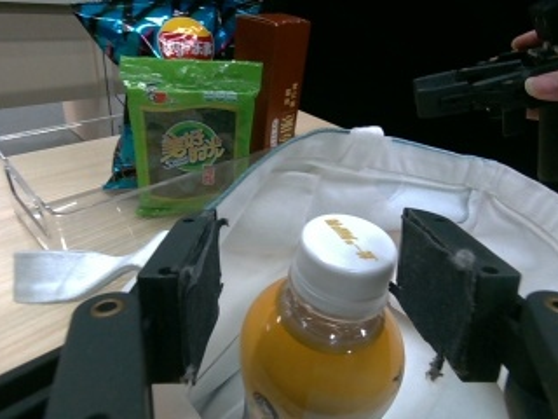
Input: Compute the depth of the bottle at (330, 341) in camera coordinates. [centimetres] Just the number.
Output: 11.7
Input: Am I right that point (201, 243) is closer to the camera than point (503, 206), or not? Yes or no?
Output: Yes.
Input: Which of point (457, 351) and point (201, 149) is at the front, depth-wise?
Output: point (457, 351)
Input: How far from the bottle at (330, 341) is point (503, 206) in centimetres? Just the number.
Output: 22.7
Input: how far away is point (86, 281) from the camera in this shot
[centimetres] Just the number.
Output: 15.8
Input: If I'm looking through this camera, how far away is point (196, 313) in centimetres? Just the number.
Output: 8.0
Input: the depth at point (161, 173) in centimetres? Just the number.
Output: 36.3
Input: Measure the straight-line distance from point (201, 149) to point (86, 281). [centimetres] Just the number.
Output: 21.6
